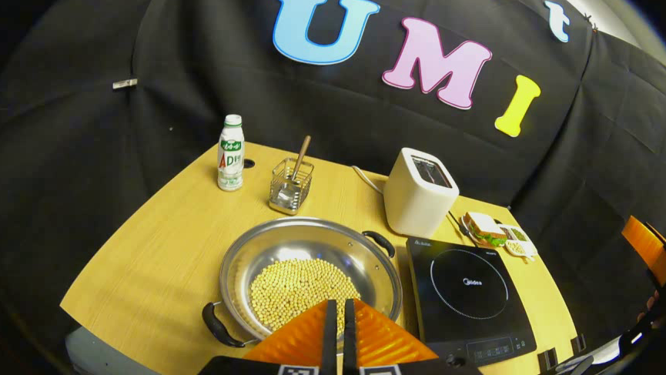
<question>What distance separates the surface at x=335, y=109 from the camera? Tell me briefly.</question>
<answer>Seen from the camera, the surface at x=335, y=109 lies at a depth of 840 millimetres.</answer>
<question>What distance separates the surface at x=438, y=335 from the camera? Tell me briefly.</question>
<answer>Seen from the camera, the surface at x=438, y=335 lies at a depth of 293 millimetres.</answer>
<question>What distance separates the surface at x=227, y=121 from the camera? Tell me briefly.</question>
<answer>Seen from the camera, the surface at x=227, y=121 lies at a depth of 506 millimetres.</answer>
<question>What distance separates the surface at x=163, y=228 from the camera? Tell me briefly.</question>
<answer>Seen from the camera, the surface at x=163, y=228 lies at a depth of 419 millimetres.</answer>
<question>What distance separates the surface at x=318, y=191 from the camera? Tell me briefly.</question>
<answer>Seen from the camera, the surface at x=318, y=191 lies at a depth of 689 millimetres.</answer>
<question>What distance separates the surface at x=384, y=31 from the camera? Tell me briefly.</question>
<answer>Seen from the camera, the surface at x=384, y=31 lies at a depth of 658 millimetres.</answer>
